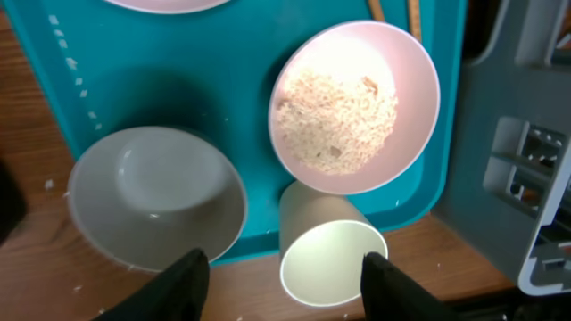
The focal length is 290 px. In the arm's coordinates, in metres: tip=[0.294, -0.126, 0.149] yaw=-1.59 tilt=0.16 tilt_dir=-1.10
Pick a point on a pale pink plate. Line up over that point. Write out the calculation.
Pale pink plate: at (369, 45)
Going straight down, the gripper lands at: (259, 132)
Offset right in the picture: about 0.082 m
Offset up in the picture: about 0.068 m
Picture right, in the arm's axes = (cos(yaw), sin(yaw)) = (cos(-1.59), sin(-1.59)) = (-0.019, -1.000)
Picture up, in the arm's axes = (-sin(yaw), cos(yaw)) = (1.000, -0.019)
Move = offset right * picture right + offset up * picture up = 0.082 * (-0.019, -1.000) + 0.068 * (1.000, -0.019) = (0.066, -0.083) m
Goal = tip + move = (0.294, -0.126) + (0.066, -0.083) = (0.360, -0.209) m
Distance to move = sqrt(0.066^2 + (-0.083)^2) = 0.106 m
Lined up before moving (within 0.02 m)? 0.106 >= 0.02, so no
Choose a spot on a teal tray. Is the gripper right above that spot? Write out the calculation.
Teal tray: at (136, 68)
Going straight down, the gripper lands at: (259, 132)
Offset right in the picture: about -0.088 m
Offset up in the picture: about 0.050 m
Picture right, in the arm's axes = (cos(yaw), sin(yaw)) = (cos(-1.59), sin(-1.59)) = (-0.019, -1.000)
Picture up, in the arm's axes = (-sin(yaw), cos(yaw)) = (1.000, -0.019)
Move = offset right * picture right + offset up * picture up = -0.088 * (-0.019, -1.000) + 0.050 * (1.000, -0.019) = (0.052, 0.087) m
Goal = tip + move = (0.294, -0.126) + (0.052, 0.087) = (0.346, -0.039) m
Distance to move = sqrt(0.052^2 + 0.087^2) = 0.101 m
Lined up (within 0.02 m)? 0.101 >= 0.02, so no
